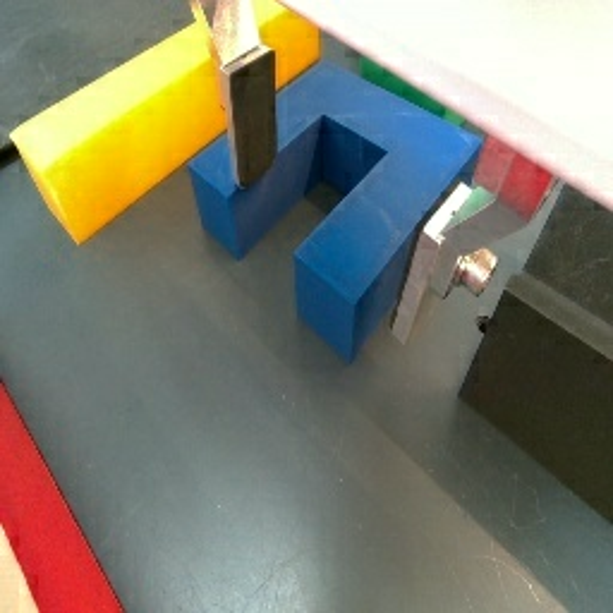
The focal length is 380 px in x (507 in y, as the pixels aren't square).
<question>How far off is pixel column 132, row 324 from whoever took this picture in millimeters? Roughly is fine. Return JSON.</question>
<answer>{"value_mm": 171}</answer>
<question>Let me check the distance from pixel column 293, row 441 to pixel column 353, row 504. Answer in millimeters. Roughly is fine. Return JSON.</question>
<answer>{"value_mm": 27}</answer>
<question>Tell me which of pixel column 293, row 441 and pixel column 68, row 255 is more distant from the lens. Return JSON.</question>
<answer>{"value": "pixel column 68, row 255"}</answer>
